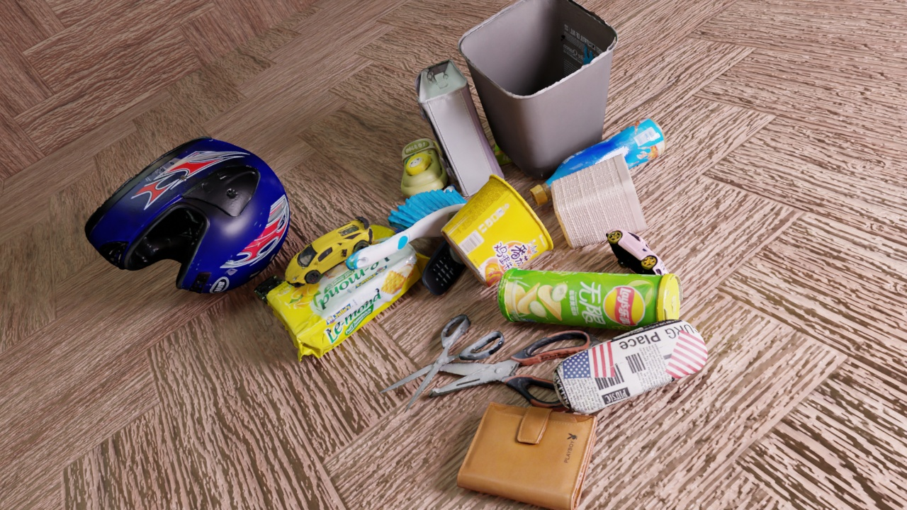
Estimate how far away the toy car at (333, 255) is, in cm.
100.3
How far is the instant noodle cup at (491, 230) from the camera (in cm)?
92.5
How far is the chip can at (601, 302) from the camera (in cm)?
80.1
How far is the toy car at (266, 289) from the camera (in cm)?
111.4
